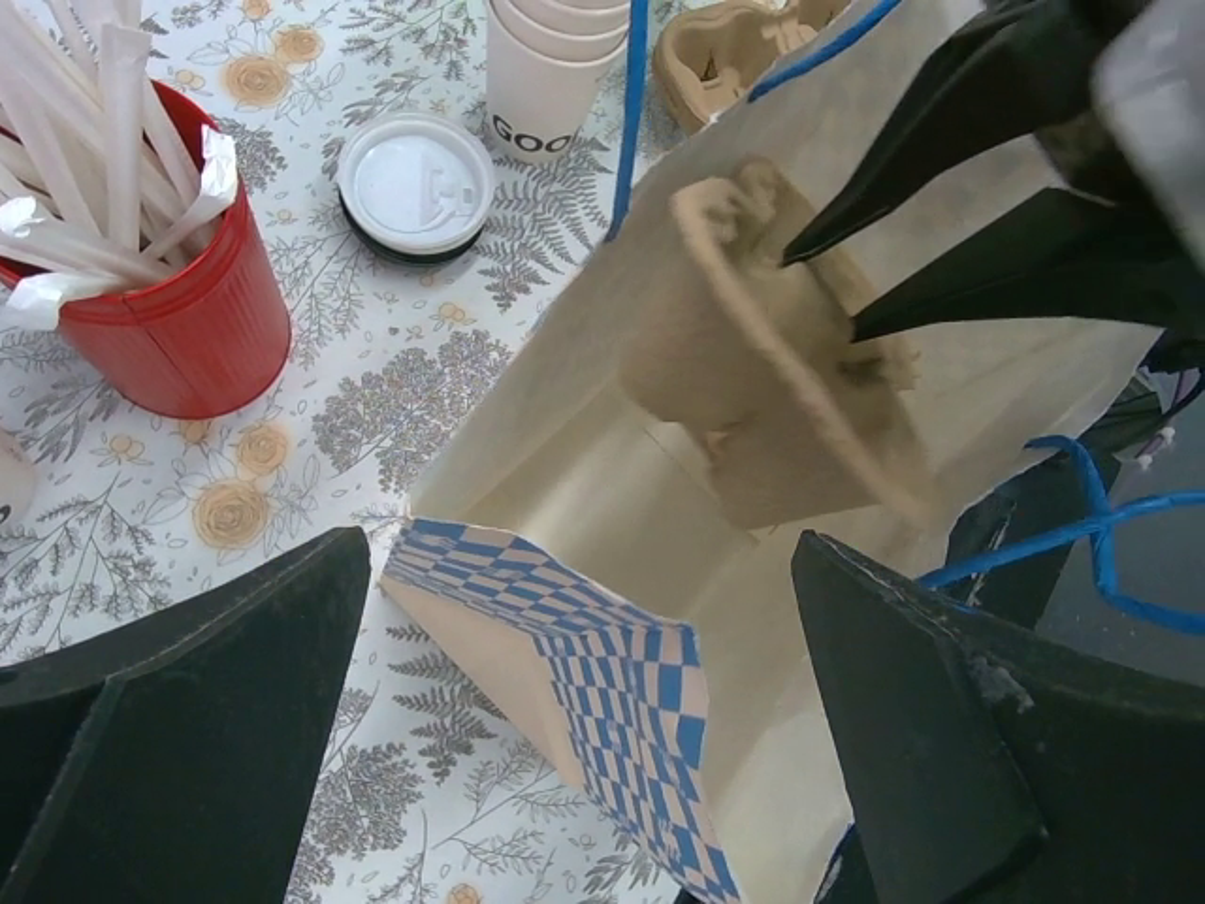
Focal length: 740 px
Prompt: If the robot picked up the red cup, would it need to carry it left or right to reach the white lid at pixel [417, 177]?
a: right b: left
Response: a: right

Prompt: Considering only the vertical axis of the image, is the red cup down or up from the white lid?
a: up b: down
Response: b: down

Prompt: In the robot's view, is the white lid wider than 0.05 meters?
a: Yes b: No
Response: a: Yes

